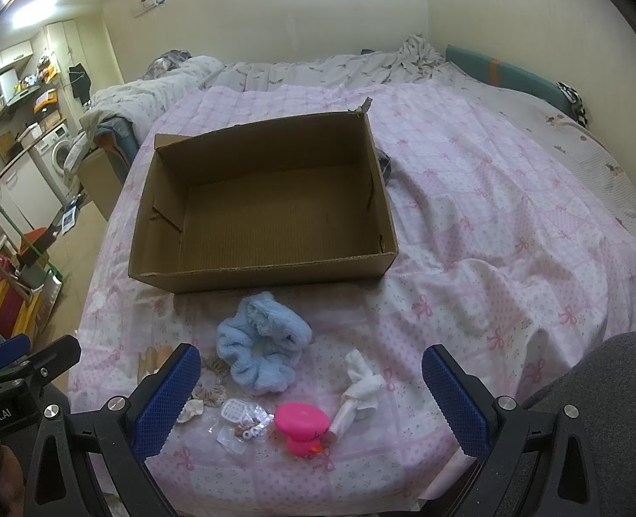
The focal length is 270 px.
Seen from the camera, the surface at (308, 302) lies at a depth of twenty-eight centimetres.
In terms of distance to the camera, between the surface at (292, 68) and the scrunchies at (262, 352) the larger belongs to the surface at (292, 68).
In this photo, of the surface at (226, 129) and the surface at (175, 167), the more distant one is the surface at (175, 167).
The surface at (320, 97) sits seventy-five centimetres from the camera.
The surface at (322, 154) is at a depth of thirty-five centimetres.
